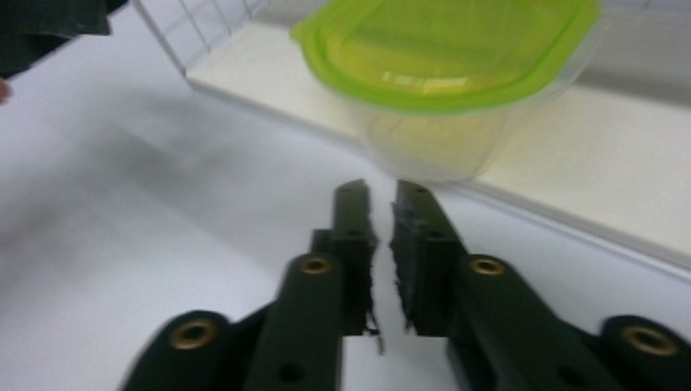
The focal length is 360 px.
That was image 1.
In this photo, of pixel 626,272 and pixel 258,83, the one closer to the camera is pixel 626,272.
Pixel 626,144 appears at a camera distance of 16.0 centimeters.
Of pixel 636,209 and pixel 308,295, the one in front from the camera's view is pixel 308,295.
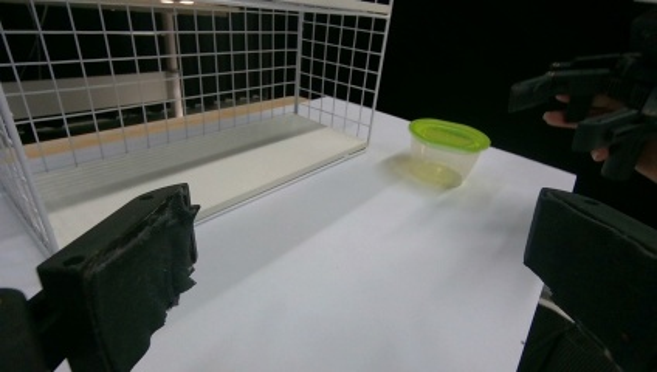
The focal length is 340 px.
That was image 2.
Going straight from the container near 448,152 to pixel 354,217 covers 15.6 centimeters.
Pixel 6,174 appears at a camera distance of 28.4 centimeters.
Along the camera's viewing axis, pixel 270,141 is 46.7 centimeters out.
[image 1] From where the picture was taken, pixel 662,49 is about 18.6 centimeters away.
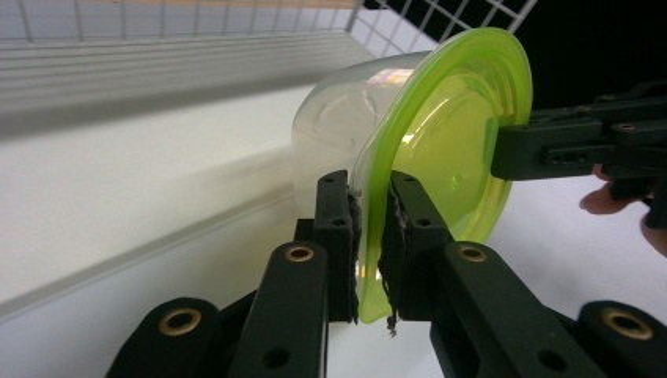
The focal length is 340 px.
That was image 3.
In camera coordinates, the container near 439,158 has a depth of 14.8 centimeters.
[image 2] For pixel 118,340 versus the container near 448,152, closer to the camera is pixel 118,340.
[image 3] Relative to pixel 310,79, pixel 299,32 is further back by 5.0 centimeters.
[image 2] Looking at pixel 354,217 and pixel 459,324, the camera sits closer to pixel 459,324.
